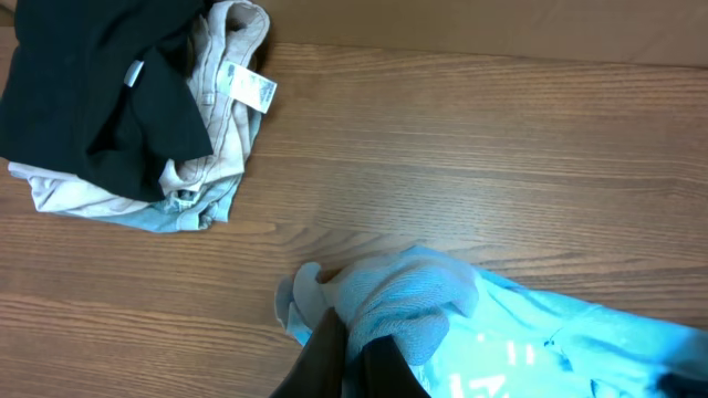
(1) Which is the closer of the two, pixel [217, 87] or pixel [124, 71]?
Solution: Pixel [124, 71] is nearer the lens.
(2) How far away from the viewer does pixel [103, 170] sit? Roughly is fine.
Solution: Around 31 centimeters.
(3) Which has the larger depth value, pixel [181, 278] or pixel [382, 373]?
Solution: I think pixel [181, 278].
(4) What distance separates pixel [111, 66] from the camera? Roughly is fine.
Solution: 32 centimeters.
